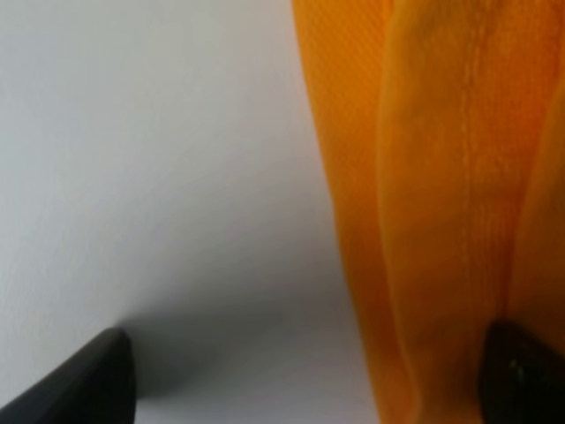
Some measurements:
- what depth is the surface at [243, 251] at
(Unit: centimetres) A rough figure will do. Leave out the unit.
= 12
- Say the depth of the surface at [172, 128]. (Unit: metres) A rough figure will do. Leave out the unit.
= 0.11
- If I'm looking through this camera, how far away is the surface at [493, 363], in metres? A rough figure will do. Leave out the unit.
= 0.12
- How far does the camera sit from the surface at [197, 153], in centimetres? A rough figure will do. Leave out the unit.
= 11
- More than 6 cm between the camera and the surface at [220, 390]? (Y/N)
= Y
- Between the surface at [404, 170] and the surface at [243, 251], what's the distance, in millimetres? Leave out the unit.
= 39
